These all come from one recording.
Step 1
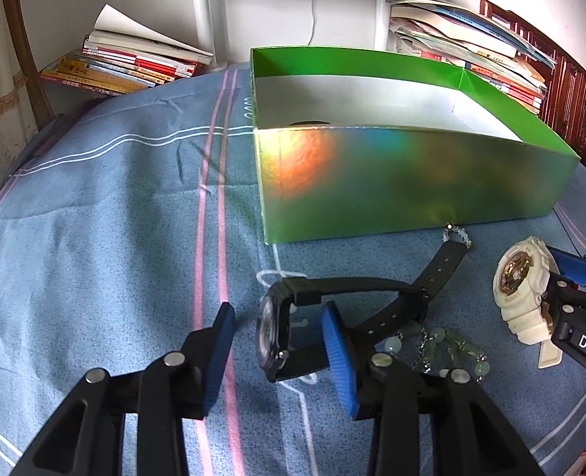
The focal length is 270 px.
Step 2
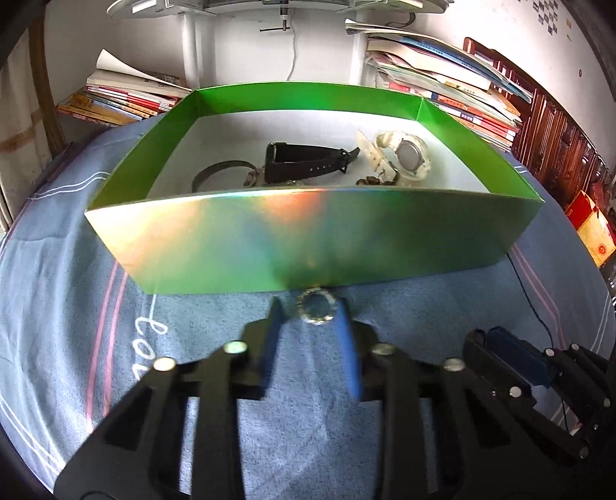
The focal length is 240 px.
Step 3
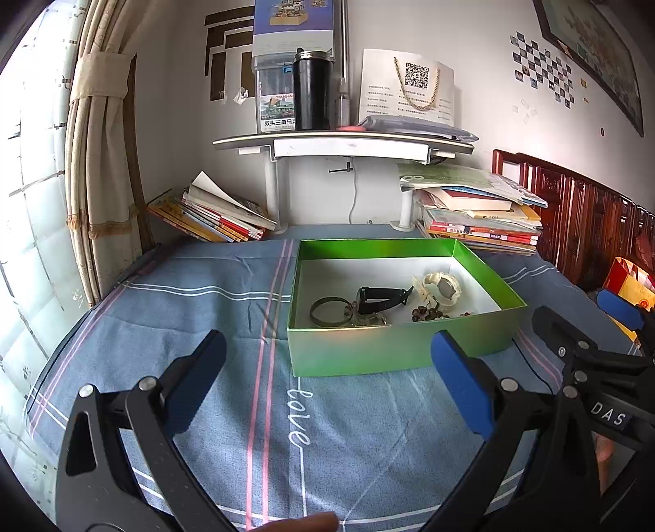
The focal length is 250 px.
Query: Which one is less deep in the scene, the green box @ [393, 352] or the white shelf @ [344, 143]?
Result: green box
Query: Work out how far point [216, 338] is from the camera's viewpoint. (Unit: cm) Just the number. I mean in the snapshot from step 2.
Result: 11.6
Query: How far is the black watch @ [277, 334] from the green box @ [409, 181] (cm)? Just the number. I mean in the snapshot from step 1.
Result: 9.8
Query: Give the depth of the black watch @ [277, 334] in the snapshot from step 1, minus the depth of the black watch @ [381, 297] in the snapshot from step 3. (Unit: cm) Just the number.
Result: -25.7
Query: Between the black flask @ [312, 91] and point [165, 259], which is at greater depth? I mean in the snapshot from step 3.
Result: point [165, 259]
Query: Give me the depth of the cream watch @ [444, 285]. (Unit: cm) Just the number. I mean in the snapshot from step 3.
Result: 35.5
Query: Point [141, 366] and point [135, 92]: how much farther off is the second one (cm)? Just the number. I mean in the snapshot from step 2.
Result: 17.8
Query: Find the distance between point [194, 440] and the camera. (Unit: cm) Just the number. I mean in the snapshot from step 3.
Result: 16.7
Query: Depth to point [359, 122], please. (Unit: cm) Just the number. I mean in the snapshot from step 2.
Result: 25.2
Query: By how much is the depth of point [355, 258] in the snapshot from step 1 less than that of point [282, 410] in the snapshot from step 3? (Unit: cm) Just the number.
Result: 6.0
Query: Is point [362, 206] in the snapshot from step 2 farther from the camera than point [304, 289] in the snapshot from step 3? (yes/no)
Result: no
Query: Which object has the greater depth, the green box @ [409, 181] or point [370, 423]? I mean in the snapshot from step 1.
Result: green box @ [409, 181]
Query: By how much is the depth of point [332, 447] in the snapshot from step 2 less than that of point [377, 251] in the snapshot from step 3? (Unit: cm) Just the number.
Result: 32.4
